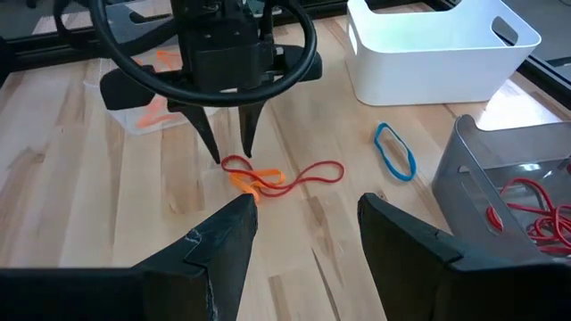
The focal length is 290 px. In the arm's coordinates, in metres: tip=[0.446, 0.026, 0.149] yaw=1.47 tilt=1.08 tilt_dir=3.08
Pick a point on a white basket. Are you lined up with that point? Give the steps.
White basket: at (429, 57)
Going straight down, the gripper lands at: (311, 313)
Gap right in the image ≈ 0.140 m
Gap up in the image ≈ 0.228 m
Image right, in the arm's axes = (cos(yaw), sin(yaw)) = (cos(1.47), sin(1.47)) = (0.101, 0.995)
Image up, in the arm's axes = (-sin(yaw), cos(yaw)) = (-0.995, 0.101)
Move = gap right × image right + gap up × image up = 0.140 × (0.101, 0.995) + 0.228 × (-0.995, 0.101) = (-0.213, 0.162) m
Target = tip + move = (0.446, 0.026) + (-0.213, 0.162) = (0.233, 0.188) m
Distance to move = √((-0.213)² + 0.162²) = 0.268 m
Lined up (within 0.02 m)? 0.268 ≥ 0.02, so no
